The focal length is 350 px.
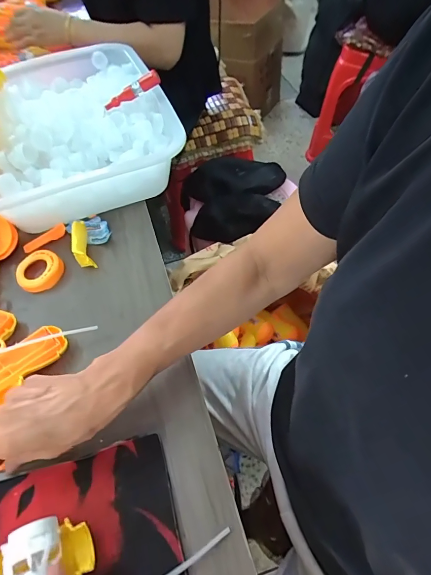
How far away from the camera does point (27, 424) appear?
0.288 meters

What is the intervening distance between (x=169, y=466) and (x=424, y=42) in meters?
0.363

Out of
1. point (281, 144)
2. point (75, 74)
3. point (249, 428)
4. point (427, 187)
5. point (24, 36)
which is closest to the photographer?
point (427, 187)

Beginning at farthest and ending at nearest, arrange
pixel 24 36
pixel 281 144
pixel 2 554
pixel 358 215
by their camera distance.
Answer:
1. pixel 281 144
2. pixel 24 36
3. pixel 2 554
4. pixel 358 215

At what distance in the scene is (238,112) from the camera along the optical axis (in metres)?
1.067

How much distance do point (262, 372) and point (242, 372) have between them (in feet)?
0.092

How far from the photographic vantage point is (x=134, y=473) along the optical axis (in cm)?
32.5

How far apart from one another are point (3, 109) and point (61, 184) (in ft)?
0.582

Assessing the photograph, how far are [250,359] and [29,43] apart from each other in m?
0.813

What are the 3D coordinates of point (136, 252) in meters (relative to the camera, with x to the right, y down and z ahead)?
(-0.107, -0.048, 0.479)

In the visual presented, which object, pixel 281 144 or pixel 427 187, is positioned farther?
pixel 281 144

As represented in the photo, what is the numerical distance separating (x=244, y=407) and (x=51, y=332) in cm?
26.9

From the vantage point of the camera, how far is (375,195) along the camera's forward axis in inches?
8.65

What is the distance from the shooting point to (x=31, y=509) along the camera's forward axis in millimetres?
314

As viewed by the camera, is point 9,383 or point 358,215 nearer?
point 358,215

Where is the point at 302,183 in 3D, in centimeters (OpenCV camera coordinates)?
(7.2, -8.7, 29.4)

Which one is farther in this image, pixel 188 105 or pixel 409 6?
pixel 409 6

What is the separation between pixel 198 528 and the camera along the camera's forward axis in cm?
29.8

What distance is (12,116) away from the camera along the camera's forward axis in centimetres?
50.6

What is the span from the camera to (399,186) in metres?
0.203

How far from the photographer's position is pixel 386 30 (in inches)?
47.40

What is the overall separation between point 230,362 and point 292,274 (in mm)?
222

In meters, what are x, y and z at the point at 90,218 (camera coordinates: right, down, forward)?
(-0.182, -0.100, 0.515)
